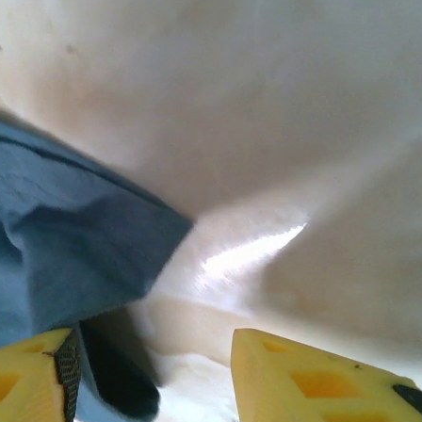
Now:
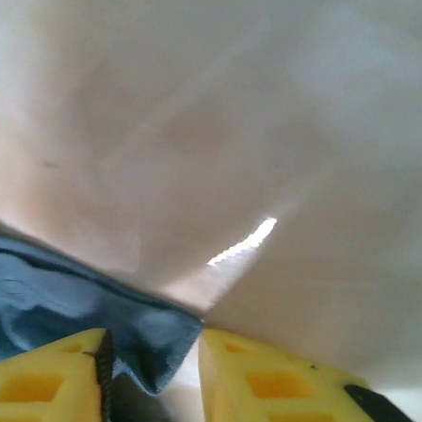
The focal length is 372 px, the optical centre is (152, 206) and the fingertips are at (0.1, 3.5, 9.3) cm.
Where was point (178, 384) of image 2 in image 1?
[160, 295]
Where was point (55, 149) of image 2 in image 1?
[77, 32]
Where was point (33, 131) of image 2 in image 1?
[60, 13]
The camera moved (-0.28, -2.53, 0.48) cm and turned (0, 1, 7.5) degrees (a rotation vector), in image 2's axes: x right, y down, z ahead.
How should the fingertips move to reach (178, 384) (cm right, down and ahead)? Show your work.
Match in image 1: (160, 295)
Lens distortion: small
Corrected for the turn = (160, 295) rotated by (0, -1, -7.5) degrees = (165, 294)
Disparity in y = 294 − 384 = -90 px
Pixels from centre = 294 − 206 = 88 px
Depth = (focal length × move down − pixels from centre × move ahead) / disparity = (372 × (-2.53) − 88 × 0.48) / (-90) = (-941.16 − 42.24) / (-90) = -983.4 / (-90) = 10.9 cm
Right of the camera = (x − centre x) × depth / focal length = (178 − 152) × 10.9 / 372 = 0.8 cm
Down from the camera = (y − centre y) × depth / focal length = (384 − 206) × 10.9 / 372 = 5.2 cm
Offset = (right, down, depth) − fingertips = (0.8, 5.2, 10.9) − (0.1, 3.5, 9.3) = (0.7, 1.7, 1.6) cm
Would the fingertips close on that exact spot? no
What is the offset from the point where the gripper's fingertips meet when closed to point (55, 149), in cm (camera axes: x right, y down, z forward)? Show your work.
Match in image 1: (77, 32)
Lens distortion: small
Corrected for the turn = (77, 32) rotated by (0, -1, -7.5) degrees = (48, 43)
Disparity in y = 43 − 149 = -106 px
Pixels from centre = 43 − 206 = -163 px
Depth = (focal length × move down − pixels from centre × move ahead) / disparity = (372 × (-2.53) − (-163) × 0.48) / (-106) = (-941.16 − (-78.24)) / (-106) = -862.92 / (-106) = 8.1 cm
Right of the camera = (x − centre x) × depth / focal length = (55 − 152) × 8.1 / 372 = -2.1 cm
Down from the camera = (y − centre y) × depth / focal length = (149 − 206) × 8.1 / 372 = -1.2 cm
Offset = (right, down, depth) − fingertips = (-2.1, -1.2, 8.1) − (0.1, 3.5, 9.3) = (-2.2, -4.7, -1.2) cm
Would the fingertips close on that exact spot? no
